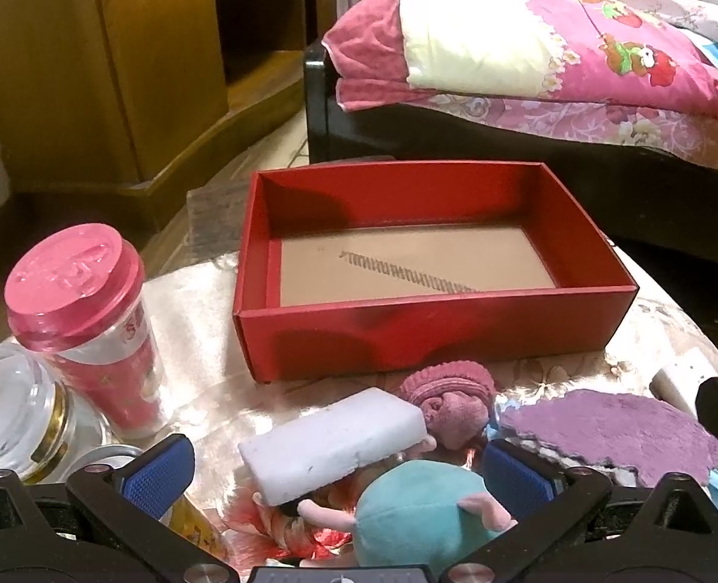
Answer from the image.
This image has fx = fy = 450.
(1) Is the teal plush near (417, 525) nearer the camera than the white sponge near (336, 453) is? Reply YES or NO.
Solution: YES
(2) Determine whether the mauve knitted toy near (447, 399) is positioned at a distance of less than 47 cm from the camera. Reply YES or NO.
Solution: YES
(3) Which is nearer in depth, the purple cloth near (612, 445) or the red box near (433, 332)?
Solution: The purple cloth.
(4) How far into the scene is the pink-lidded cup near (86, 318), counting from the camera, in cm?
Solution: 18.0 cm.
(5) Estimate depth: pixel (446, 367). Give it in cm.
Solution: Roughly 26.1 cm from the viewpoint.
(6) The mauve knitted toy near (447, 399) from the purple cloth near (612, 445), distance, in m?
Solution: roughly 0.098 m
